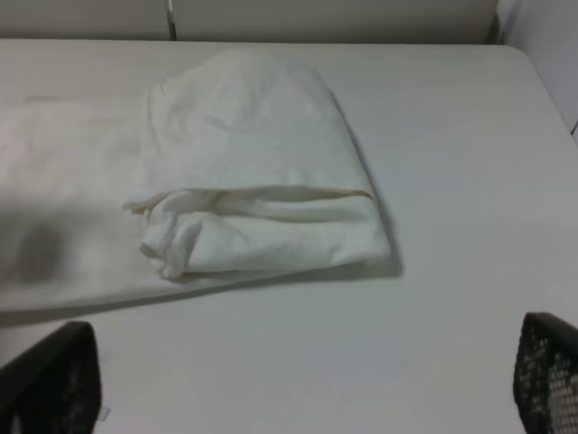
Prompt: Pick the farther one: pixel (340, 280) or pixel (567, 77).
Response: Pixel (567, 77)

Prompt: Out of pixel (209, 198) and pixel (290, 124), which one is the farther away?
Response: Pixel (290, 124)

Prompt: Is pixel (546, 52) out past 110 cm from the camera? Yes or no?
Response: No

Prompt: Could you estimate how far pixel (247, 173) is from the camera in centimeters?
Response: About 49.0 cm

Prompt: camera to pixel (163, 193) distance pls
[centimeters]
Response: About 46.8 cm

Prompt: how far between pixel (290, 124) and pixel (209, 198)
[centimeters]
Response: About 13.7 cm

